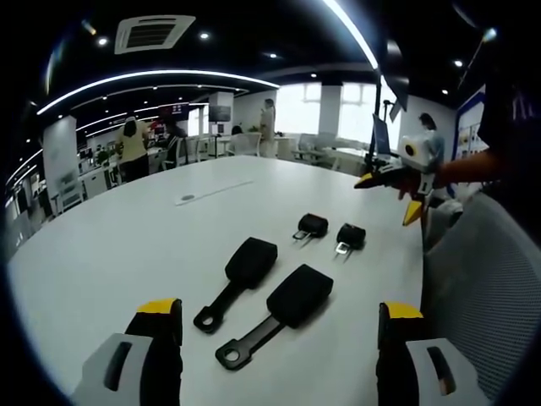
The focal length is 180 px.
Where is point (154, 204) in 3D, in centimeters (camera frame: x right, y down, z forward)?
(-36.9, -3.4, 44.2)

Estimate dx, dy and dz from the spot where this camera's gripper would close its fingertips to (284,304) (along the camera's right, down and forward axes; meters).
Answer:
(0.004, 0.039, 0.063)

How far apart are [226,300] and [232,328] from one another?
0.039 m

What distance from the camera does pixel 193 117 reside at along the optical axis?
514.7cm

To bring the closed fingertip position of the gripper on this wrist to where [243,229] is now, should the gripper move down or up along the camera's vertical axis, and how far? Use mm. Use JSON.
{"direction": "up", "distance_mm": 30}

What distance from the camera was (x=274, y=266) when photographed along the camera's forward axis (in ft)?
0.880

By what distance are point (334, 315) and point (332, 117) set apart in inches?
183.90

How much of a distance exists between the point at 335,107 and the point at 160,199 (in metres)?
4.569

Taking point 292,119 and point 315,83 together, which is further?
point 292,119

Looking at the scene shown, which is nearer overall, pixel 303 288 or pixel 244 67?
pixel 303 288

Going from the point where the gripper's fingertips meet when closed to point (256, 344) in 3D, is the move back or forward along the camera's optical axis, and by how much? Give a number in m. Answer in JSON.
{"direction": "forward", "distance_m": 0.034}

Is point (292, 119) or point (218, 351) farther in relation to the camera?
point (292, 119)

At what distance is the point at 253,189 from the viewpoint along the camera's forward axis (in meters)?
0.555

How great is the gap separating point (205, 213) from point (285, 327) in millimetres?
320

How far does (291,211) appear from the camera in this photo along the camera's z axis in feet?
1.404

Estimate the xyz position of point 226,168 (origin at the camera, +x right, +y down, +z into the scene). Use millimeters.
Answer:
(-237, -219, 794)

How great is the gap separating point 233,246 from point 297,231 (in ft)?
0.427

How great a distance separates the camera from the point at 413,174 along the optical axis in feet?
0.944

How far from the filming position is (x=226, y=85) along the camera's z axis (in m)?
4.422

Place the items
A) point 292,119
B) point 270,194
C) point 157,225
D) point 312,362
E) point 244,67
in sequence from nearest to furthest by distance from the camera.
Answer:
point 312,362
point 157,225
point 270,194
point 244,67
point 292,119

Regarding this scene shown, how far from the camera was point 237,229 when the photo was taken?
352mm

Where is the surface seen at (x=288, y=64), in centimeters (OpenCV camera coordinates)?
(27.5, -381.4, 333.0)

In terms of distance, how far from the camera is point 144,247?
274mm

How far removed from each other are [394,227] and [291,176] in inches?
17.49

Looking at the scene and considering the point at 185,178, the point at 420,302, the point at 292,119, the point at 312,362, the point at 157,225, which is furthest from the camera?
the point at 292,119

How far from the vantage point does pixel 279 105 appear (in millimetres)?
4709

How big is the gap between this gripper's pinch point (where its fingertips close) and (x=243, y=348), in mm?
90
